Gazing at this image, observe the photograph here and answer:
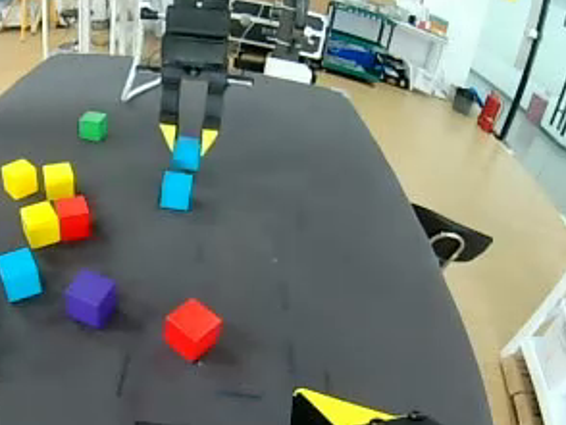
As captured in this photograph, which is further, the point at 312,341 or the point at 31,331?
the point at 312,341

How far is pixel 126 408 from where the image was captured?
9.26 inches

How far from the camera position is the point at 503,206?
8.752 feet

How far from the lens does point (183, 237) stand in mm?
390

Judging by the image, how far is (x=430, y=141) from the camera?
3.207m

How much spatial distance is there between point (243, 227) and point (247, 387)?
0.611 ft

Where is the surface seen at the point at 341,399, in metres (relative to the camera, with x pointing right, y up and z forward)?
(0.053, -0.140, 0.291)

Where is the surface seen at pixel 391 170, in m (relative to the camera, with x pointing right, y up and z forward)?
(0.179, 0.069, 0.644)

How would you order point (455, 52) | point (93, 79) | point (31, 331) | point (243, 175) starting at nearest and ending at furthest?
point (31, 331) < point (243, 175) < point (93, 79) < point (455, 52)

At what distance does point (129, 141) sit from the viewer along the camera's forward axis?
1.704ft

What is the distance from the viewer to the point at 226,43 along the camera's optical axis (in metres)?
0.403

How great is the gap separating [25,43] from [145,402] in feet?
13.945

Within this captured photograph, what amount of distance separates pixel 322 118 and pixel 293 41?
214.1cm

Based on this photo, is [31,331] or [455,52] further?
[455,52]

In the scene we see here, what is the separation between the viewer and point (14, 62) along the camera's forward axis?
109.28 inches

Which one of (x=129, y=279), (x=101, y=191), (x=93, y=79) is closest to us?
(x=129, y=279)

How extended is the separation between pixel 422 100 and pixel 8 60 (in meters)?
4.104

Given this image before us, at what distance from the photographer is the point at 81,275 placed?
28.0cm

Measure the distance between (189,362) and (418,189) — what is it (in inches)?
92.88

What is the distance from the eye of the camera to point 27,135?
0.482 meters

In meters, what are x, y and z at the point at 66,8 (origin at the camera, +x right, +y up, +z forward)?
(-2.101, 2.269, 3.502)

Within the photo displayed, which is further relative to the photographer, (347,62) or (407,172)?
(347,62)

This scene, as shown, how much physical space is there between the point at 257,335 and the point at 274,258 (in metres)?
0.098
